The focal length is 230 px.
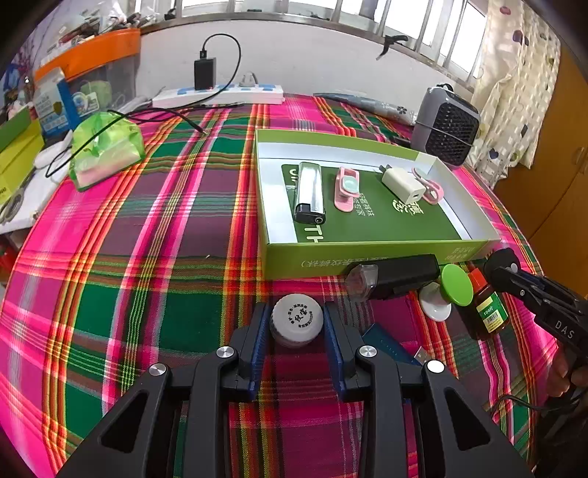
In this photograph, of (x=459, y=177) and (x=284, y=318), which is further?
(x=459, y=177)

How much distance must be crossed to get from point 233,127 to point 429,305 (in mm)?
300

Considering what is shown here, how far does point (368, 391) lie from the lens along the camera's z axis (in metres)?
0.063

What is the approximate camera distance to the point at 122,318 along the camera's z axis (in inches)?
4.26

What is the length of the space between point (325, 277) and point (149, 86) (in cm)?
69.3

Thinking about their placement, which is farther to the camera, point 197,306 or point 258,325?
point 197,306

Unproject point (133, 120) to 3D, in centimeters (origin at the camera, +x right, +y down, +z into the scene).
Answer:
(-28.9, -23.5, 28.3)

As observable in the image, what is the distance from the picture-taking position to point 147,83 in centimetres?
40.3

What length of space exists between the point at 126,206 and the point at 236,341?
16.7 centimetres

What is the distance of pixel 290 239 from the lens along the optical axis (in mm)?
161

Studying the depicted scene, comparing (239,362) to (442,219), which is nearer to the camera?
(239,362)

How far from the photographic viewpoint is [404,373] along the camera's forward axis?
0.224ft

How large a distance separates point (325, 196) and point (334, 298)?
0.319ft

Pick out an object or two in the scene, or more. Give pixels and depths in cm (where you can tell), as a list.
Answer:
- silver lighter [309, 192]: 18.1 cm
- printed cap [296, 318]: 11.1 cm
- white charger [403, 183]: 20.6 cm
- green box [279, 253]: 11.9 cm
- green plastic bag [104, 148]
- black adapter [205, 74]: 30.1 cm

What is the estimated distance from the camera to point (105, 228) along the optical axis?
0.145 metres

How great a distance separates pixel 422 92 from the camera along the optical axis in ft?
1.725

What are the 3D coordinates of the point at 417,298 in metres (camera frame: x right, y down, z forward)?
(0.093, 0.036, 0.149)

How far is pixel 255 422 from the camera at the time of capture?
0.294 feet
